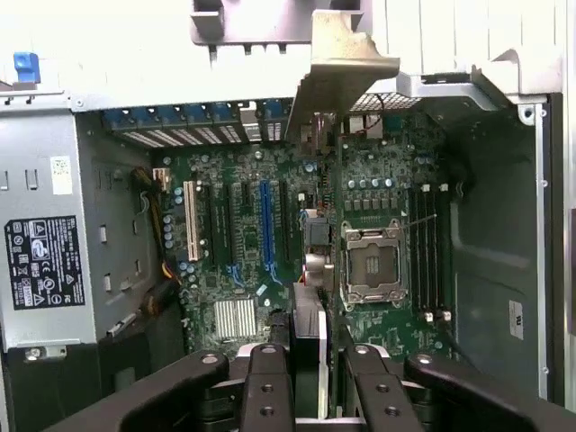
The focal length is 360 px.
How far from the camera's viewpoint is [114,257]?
29.0 cm

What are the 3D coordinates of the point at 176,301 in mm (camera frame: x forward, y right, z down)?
(380, -118, 88)

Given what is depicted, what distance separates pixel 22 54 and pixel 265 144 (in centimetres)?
21.9

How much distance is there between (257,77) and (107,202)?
6.12 inches

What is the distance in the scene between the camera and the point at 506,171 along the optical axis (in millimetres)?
292

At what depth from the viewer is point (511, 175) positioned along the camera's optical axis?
0.934ft

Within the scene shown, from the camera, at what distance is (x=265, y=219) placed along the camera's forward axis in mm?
386

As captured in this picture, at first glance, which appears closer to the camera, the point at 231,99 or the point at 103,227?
the point at 231,99

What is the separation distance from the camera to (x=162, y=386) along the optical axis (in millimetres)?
87

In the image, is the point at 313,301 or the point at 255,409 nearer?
the point at 255,409

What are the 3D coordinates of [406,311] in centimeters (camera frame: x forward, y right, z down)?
(40.4, 13.7, 10.5)

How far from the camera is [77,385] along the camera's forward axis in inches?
9.88

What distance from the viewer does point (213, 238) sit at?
392 millimetres

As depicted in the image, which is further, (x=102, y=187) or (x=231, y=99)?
(x=102, y=187)

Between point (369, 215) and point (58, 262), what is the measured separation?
0.973 feet

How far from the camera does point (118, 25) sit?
0.397m

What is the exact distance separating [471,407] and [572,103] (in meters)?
0.258
